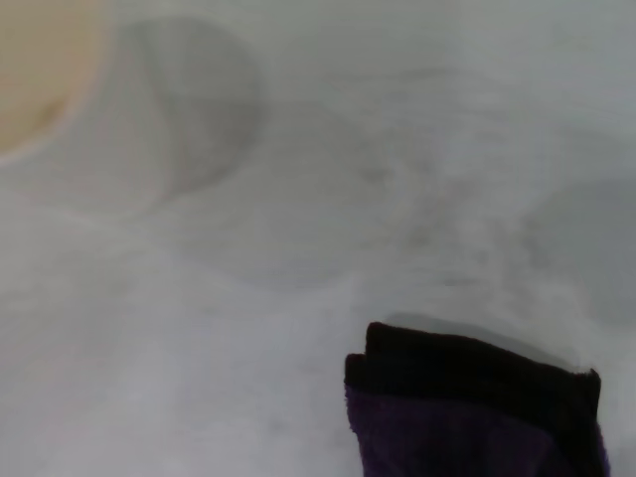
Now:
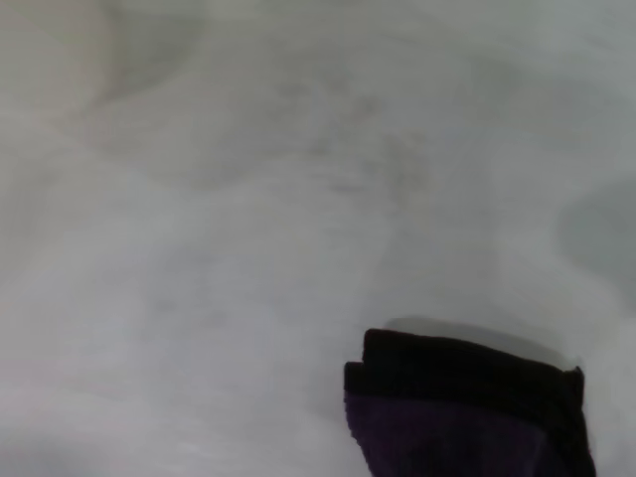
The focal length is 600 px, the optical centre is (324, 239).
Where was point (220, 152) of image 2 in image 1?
[329, 246]
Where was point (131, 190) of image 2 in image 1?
[235, 292]
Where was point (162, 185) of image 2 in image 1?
[269, 285]
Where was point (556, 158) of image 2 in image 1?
out of view
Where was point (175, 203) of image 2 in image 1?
[285, 304]
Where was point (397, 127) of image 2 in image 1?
[524, 210]
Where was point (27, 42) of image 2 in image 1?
[108, 134]
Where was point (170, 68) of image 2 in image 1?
[268, 156]
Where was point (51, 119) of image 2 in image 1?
[141, 218]
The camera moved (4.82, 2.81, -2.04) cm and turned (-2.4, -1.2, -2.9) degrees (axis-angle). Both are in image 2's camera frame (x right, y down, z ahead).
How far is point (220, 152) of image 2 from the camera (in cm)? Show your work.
Same point in image 1: (329, 246)
Lens distortion: small
With the camera's turn undone = (329, 246) rotated by (2.4, 1.2, 2.9) degrees = (342, 221)
Shift in x = 342 - 220 = 122 px
Pixels from centre = 342 - 324 = 18 px
Depth = (focal length × move right - pixels from centre × move ahead) / shift = (600 × 4.82 - 18 × (-2.04)) / 122 = (2892 - (-36.72)) / 122 = 2928.72 / 122 = 24.0 cm
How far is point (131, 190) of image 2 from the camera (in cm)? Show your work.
Same point in image 1: (235, 292)
Lens distortion: small
With the camera's turn undone = (235, 292) rotated by (2.4, 1.2, 2.9) degrees = (246, 262)
Shift in x = 246 - 131 = 115 px
Pixels from centre = 246 - 324 = -78 px
Depth = (focal length × move right - pixels from centre × move ahead) / shift = (600 × 4.82 - (-78) × (-2.04)) / 115 = (2892 - 159.12) / 115 = 2732.88 / 115 = 23.8 cm
